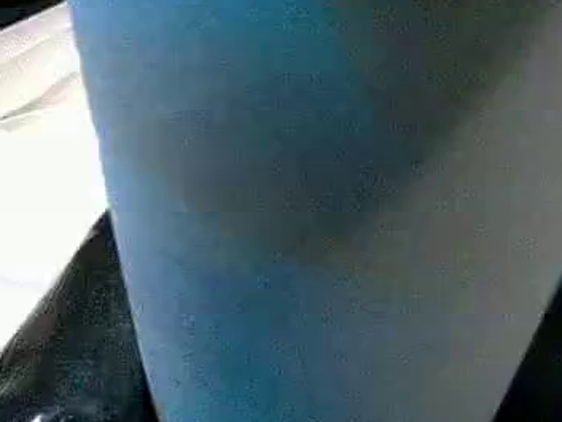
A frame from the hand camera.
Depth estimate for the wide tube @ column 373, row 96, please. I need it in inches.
1.8 in
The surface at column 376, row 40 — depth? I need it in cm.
4.3 cm
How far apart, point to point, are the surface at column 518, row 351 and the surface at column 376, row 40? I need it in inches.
1.7 in
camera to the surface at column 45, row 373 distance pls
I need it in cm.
6.5 cm
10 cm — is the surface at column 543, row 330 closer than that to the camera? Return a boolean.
True
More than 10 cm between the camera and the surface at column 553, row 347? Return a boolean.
False
